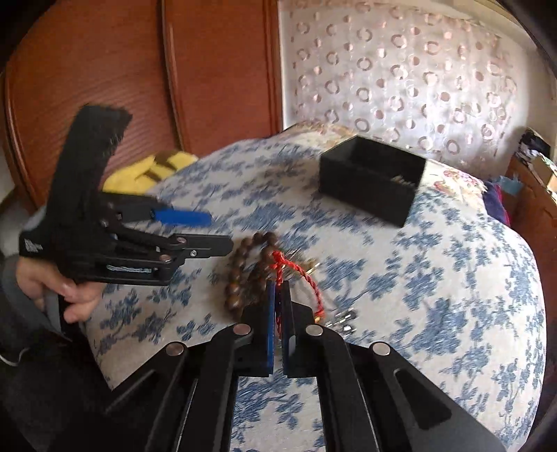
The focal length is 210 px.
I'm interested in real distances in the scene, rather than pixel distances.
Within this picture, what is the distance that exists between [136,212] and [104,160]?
74 millimetres

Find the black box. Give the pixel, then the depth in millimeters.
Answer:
(373,179), 222 millimeters

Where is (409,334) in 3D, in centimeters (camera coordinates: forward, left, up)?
(14.0, -11.0, -8.3)

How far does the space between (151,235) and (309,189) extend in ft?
0.744

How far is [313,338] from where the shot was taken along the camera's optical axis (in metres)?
0.073

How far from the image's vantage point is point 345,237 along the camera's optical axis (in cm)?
22.7

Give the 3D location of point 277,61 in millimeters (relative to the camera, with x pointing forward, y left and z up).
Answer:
(1063, 0, 1128)

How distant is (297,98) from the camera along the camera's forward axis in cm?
199.4

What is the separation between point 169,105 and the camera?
28.31 inches

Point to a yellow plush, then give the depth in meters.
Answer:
(153, 170), 0.581 meters

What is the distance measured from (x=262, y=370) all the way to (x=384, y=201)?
0.741ft

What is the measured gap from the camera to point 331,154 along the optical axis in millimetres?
272

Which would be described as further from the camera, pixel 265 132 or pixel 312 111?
pixel 312 111

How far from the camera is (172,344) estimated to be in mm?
66

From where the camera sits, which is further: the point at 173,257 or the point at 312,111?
the point at 312,111

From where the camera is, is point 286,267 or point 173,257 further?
point 286,267

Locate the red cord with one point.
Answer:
[306,278]

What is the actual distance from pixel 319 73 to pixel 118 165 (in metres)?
1.995

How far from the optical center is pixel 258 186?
314 millimetres

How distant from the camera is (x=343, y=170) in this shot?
9.53 inches
